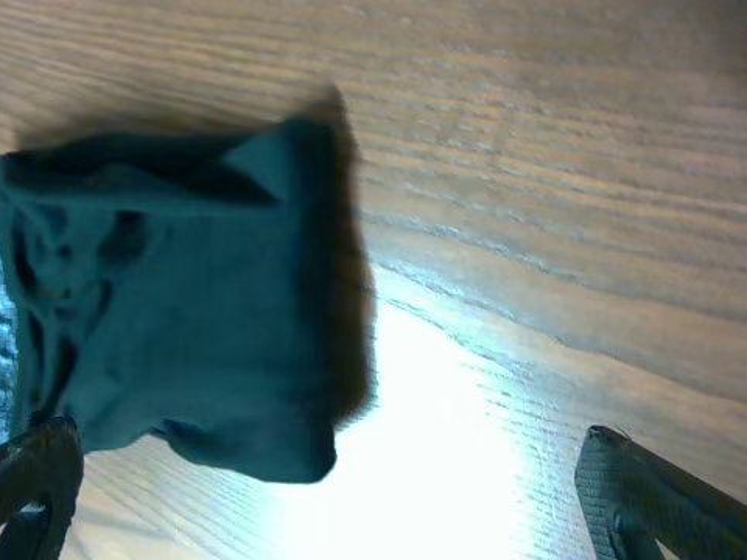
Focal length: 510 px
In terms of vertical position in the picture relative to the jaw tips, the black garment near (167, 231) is further up.
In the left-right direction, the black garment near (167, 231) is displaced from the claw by 8.1 cm to the left.
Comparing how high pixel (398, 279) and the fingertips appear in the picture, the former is higher.
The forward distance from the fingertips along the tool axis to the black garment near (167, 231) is 16.2 cm.
